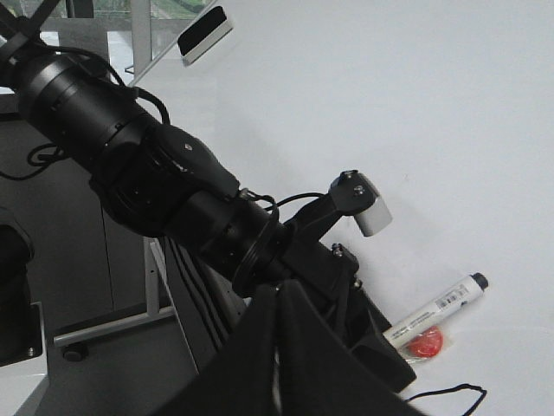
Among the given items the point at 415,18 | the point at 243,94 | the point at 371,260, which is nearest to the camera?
the point at 371,260

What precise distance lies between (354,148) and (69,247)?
3.110ft

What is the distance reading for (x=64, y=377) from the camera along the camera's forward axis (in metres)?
1.286

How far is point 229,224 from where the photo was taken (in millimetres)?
277

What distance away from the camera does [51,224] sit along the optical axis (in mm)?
1091

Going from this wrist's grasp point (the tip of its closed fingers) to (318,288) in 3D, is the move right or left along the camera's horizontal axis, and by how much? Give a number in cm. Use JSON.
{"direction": "right", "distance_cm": 2.5}

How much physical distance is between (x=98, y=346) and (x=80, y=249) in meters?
0.404

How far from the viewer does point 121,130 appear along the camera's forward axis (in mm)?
265

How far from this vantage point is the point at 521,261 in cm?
33.1

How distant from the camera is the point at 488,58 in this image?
43.4 centimetres

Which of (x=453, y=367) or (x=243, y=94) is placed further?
(x=243, y=94)

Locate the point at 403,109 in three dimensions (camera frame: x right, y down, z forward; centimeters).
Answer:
(13.5, -9.8, 46.7)

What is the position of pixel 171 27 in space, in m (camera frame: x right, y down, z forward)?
(-0.234, -0.369, 0.919)

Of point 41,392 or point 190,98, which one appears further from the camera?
point 190,98

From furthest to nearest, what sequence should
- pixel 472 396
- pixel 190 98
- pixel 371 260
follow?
pixel 190 98
pixel 371 260
pixel 472 396

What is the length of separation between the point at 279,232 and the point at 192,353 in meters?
0.676

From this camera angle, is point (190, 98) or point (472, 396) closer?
point (472, 396)

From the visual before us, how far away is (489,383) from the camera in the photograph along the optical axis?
0.305 m

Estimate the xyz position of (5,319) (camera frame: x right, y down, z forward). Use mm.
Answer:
(-292, 128, 454)

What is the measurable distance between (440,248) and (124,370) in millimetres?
1236

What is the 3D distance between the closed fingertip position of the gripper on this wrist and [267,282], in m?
0.169

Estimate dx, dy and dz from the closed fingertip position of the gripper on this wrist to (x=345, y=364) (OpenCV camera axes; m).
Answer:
(0.011, -0.003, -0.044)

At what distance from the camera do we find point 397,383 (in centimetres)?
29.8

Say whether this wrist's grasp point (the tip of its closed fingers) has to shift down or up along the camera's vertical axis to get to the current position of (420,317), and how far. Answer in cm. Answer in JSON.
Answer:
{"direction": "down", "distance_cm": 6.4}

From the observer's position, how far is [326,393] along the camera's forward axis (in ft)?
0.212

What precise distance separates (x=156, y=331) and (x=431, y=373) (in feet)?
4.193

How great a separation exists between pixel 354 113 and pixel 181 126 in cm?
34.0
